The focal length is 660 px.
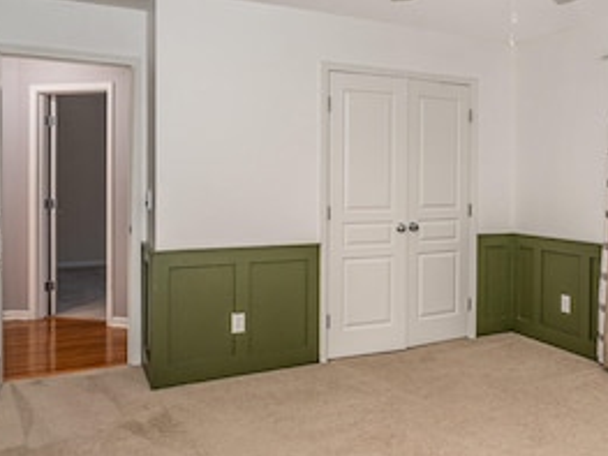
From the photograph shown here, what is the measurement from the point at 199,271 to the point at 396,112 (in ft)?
5.99

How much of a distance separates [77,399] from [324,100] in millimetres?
2428

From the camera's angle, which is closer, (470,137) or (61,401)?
(61,401)

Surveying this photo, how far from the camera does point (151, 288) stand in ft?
14.6

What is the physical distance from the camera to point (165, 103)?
14.1 ft

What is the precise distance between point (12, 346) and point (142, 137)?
2.07 m

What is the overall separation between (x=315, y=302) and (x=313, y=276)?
0.60 feet

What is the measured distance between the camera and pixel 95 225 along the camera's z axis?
382 inches

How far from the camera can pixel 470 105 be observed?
5150mm

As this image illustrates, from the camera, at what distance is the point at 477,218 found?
5.25 meters

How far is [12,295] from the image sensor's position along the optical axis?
6.53m

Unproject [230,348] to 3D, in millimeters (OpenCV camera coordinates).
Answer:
(-446, 785, 4582)

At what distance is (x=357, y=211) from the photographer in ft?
16.0

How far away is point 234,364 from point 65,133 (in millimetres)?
5668

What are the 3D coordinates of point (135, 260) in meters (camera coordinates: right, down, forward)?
(-1.13, 0.21, 4.96)

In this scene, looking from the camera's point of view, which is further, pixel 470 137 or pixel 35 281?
pixel 35 281

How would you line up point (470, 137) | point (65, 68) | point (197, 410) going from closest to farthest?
point (197, 410)
point (470, 137)
point (65, 68)

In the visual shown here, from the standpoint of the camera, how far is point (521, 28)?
4.76 m

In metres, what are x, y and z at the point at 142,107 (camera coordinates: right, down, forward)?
(-1.06, -0.84, 4.79)

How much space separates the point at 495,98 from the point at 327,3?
5.63 ft

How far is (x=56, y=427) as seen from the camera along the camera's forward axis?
379 cm

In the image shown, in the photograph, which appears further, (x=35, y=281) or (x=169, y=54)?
(x=35, y=281)

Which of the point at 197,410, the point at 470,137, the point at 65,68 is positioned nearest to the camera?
the point at 197,410
